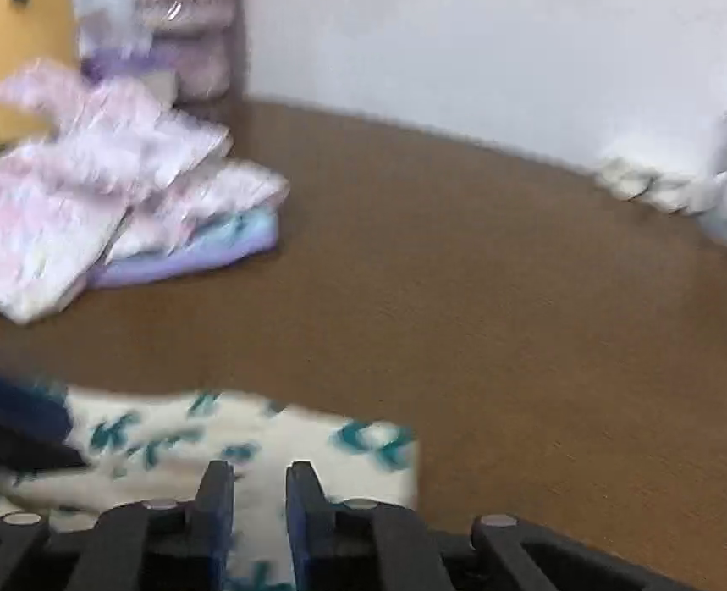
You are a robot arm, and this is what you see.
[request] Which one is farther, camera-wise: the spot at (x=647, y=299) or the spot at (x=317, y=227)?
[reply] The spot at (x=317, y=227).
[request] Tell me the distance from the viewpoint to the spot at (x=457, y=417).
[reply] 281 mm.
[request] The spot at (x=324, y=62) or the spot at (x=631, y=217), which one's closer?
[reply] The spot at (x=631, y=217).
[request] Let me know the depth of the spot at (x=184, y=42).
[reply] 743 mm.
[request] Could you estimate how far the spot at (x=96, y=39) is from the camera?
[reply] 681 mm.
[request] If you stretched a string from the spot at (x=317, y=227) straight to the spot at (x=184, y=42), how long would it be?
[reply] 446 mm.
